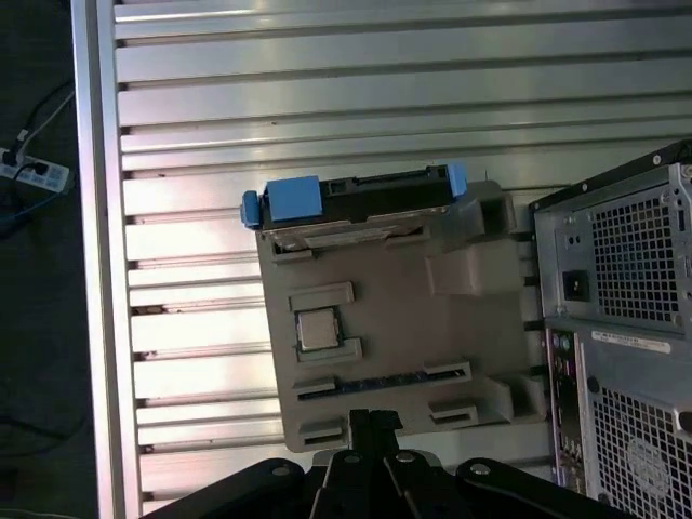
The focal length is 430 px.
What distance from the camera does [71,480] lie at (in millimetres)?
1165

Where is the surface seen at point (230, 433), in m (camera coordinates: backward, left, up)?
(-0.369, 0.098, -0.145)

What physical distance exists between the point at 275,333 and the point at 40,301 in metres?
1.13

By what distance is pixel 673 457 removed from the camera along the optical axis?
23.5 centimetres

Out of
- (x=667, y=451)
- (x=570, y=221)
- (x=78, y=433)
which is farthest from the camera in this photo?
(x=78, y=433)

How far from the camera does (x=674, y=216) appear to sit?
22.1 cm

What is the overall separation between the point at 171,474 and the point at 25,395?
3.586 feet

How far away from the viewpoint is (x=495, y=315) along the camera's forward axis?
37.1cm

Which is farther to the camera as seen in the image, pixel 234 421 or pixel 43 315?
pixel 43 315

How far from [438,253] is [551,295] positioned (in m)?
0.10

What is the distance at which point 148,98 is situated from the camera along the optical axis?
378 mm

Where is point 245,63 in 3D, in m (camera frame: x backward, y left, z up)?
(-0.381, 0.088, 0.182)

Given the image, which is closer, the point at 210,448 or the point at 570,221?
the point at 570,221

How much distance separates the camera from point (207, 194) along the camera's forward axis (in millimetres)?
376

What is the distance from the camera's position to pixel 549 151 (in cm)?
38.4

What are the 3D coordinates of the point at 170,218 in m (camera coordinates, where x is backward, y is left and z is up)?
(-0.378, 0.154, 0.042)

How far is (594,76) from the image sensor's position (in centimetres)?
38.8

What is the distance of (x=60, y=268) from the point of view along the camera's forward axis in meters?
1.18

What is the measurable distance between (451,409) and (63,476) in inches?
50.12

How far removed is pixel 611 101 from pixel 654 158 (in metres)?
0.20

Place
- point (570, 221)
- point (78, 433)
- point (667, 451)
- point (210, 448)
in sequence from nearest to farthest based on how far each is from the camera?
point (667, 451), point (570, 221), point (210, 448), point (78, 433)

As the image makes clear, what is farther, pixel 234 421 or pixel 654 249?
pixel 234 421

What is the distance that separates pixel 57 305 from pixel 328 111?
1.14m
